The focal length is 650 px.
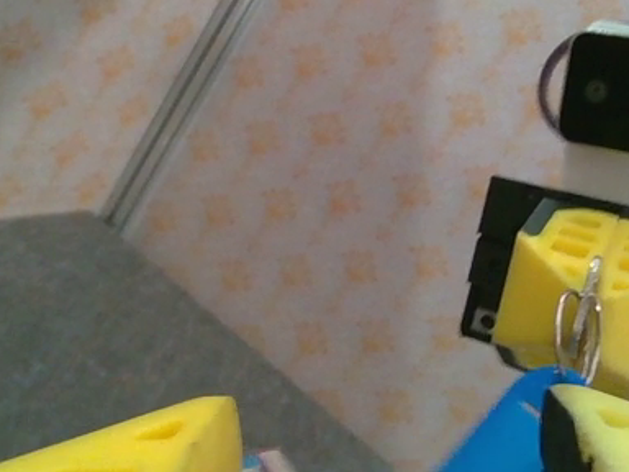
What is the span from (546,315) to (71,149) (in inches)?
30.47

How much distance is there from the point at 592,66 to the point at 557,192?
4.7 cm

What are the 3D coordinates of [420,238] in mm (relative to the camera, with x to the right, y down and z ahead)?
(137, 3, 824)

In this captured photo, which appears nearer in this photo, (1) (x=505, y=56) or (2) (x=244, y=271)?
(1) (x=505, y=56)

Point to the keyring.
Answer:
[580, 315]

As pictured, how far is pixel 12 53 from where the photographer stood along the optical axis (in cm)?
67.0

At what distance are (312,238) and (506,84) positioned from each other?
0.328m

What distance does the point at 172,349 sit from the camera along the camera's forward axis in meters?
0.775

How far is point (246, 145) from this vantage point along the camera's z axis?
2.973 ft

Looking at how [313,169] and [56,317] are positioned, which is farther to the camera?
[313,169]

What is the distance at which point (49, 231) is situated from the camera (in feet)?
2.763

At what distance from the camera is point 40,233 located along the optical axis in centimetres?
82.8

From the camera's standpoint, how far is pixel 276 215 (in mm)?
901

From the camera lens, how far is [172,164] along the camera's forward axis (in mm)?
956

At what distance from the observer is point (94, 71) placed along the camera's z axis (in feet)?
2.544

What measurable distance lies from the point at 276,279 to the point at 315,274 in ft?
0.195

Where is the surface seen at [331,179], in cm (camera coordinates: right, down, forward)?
(2.4, -7.6, 86.3)
